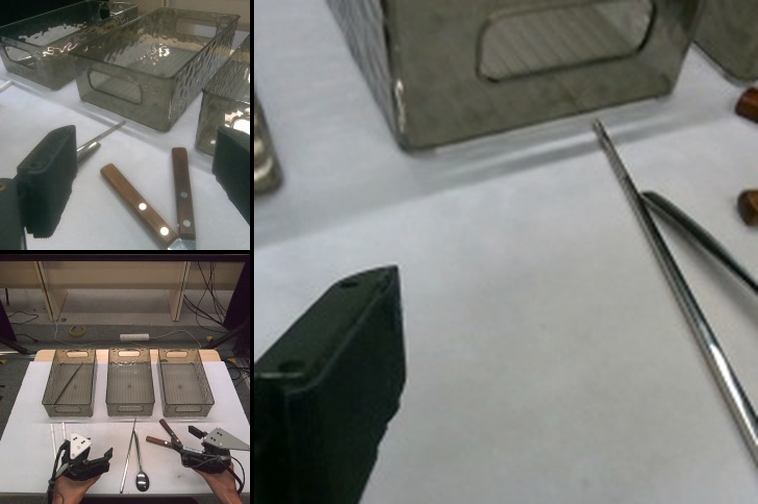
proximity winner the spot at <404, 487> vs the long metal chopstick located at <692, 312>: the spot at <404, 487>
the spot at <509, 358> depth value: 19.3 cm
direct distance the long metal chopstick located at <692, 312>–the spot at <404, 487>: 11.8 cm
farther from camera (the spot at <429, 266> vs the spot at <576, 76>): the spot at <576, 76>
